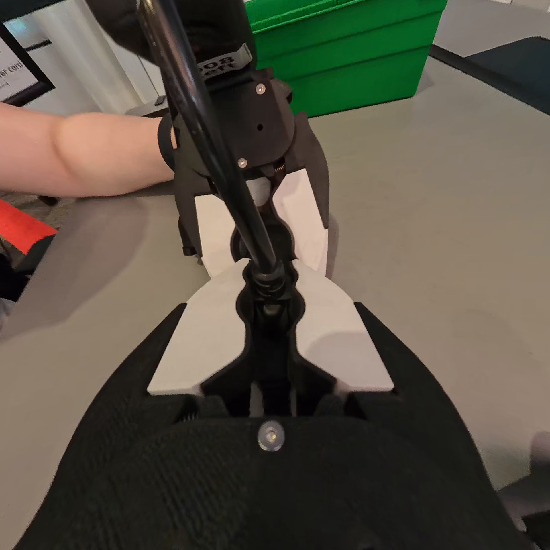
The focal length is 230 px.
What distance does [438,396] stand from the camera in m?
0.062

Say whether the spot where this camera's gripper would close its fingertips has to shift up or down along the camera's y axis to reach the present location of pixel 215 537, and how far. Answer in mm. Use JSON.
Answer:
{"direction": "down", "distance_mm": 49}

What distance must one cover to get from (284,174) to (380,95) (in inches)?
10.17

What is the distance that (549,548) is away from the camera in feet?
0.277

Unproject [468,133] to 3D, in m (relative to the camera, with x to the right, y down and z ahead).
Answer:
(0.203, -0.148, 0.241)

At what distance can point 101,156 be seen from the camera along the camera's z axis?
0.889ft

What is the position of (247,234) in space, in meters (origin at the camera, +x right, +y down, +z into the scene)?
(-0.010, -0.015, 0.083)

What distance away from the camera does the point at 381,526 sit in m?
0.039

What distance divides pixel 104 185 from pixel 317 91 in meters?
0.305

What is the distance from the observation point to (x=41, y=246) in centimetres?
50.3

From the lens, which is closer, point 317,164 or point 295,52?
point 317,164

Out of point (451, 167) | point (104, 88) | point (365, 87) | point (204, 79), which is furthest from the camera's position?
point (104, 88)

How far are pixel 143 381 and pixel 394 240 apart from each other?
194 mm

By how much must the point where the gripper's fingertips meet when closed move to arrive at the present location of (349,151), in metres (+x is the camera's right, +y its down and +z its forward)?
(0.089, -0.138, 0.124)

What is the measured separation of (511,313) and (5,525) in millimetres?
334

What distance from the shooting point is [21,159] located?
0.908 feet

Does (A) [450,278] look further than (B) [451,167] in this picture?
No

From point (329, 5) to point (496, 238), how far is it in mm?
442

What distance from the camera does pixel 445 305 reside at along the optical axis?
0.507 feet

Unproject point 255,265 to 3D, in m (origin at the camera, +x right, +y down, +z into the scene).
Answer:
(-0.009, -0.004, 0.102)

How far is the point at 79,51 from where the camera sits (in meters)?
1.802

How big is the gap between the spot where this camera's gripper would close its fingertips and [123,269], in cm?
18.5

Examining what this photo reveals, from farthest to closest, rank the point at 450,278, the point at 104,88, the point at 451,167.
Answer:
1. the point at 104,88
2. the point at 451,167
3. the point at 450,278

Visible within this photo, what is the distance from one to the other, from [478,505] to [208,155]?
9.9cm

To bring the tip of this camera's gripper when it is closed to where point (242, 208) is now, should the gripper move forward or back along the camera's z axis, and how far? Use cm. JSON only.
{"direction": "back", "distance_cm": 7.1}

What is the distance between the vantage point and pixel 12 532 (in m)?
0.137

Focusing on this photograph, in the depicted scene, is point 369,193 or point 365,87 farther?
point 365,87
